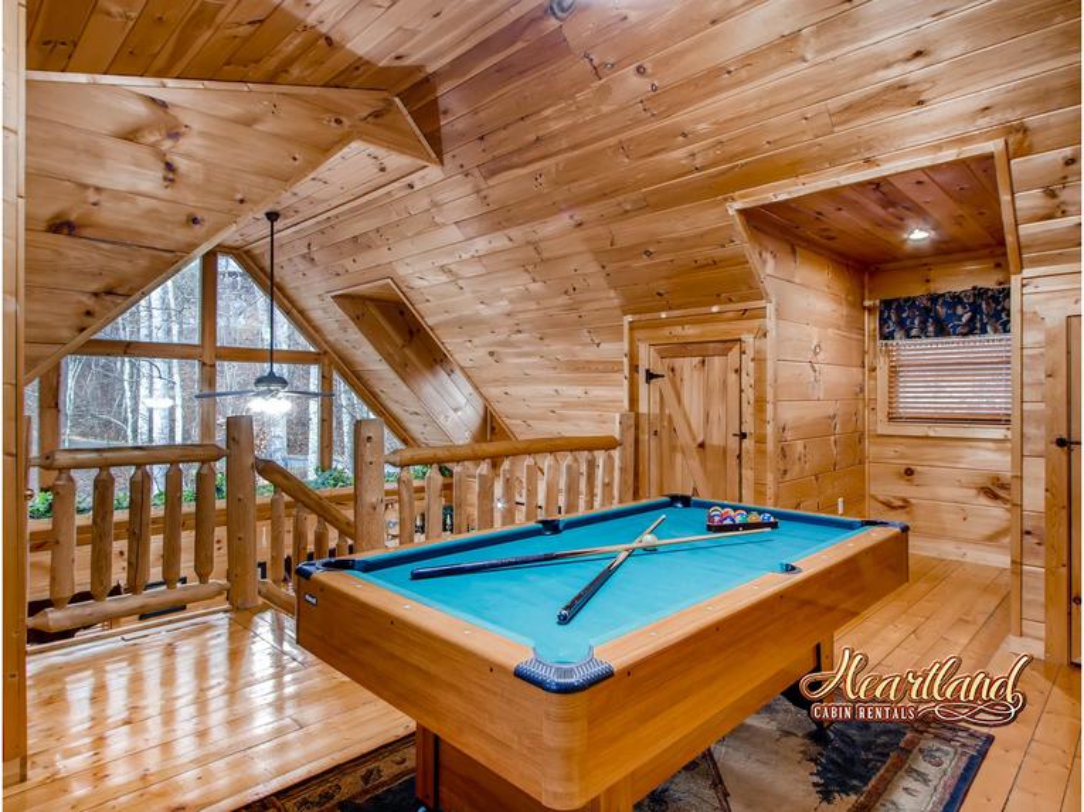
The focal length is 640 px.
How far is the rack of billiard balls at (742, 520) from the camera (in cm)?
239.1
